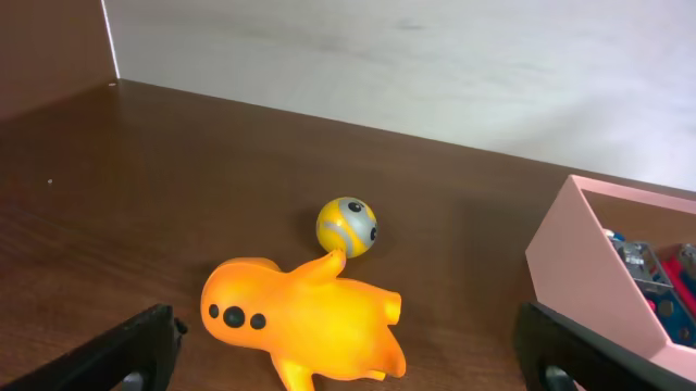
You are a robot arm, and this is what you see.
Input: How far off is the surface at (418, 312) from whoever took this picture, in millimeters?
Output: 306mm
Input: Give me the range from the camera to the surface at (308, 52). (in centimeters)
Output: 57.4cm
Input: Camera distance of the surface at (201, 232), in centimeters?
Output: 35.0cm
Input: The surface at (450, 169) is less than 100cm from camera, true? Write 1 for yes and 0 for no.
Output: 1
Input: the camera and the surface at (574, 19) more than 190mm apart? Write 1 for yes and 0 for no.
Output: 1
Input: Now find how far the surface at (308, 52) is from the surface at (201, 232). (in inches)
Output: 14.2in
